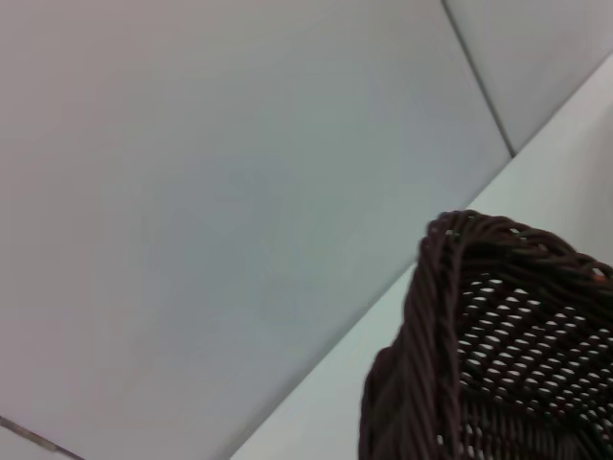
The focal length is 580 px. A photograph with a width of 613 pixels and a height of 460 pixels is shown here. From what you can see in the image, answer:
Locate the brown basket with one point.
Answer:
[498, 364]

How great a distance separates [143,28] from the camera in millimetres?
341

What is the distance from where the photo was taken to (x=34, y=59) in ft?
1.033

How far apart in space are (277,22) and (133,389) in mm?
270

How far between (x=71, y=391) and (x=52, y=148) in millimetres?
160

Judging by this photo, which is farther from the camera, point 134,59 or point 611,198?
point 611,198

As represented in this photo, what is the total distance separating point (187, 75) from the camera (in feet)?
1.195

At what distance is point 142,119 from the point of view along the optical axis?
0.356m

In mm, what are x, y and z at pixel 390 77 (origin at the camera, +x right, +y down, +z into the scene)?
(70, -120, 453)

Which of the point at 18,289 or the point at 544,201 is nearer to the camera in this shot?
the point at 18,289

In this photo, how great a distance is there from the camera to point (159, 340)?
16.16 inches

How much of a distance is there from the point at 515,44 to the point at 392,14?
0.143m

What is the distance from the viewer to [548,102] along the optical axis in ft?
1.836

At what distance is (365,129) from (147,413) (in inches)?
10.52

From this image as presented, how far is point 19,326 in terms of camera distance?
351 millimetres

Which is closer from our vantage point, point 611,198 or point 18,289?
point 18,289

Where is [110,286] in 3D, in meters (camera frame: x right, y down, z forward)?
(-0.122, 0.034, 0.377)

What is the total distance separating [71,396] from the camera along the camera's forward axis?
386mm
